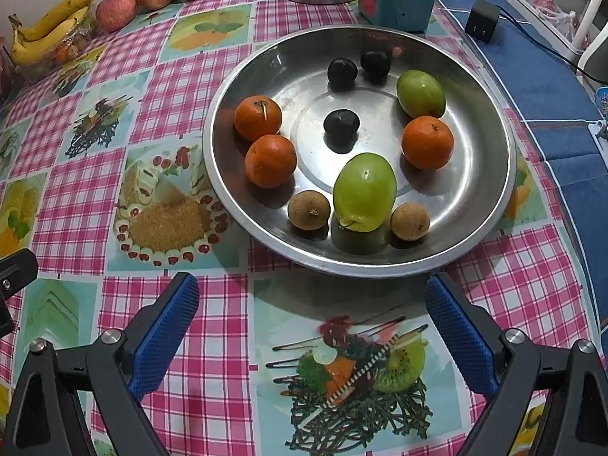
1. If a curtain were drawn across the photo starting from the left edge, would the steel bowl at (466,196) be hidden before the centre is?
no
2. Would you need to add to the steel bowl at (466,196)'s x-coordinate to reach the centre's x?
no
